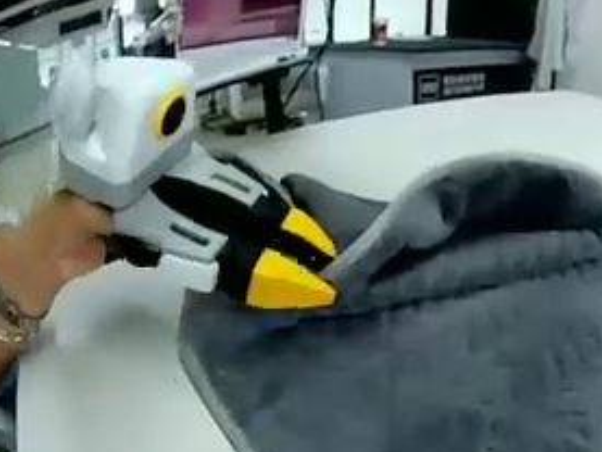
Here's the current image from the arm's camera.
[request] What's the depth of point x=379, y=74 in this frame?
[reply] Approximately 7.9 feet.
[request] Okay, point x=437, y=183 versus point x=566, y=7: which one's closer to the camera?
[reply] Point x=437, y=183.
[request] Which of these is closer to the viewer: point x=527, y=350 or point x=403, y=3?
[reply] Point x=527, y=350.
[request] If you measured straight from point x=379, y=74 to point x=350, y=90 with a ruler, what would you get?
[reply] Approximately 0.9 feet.
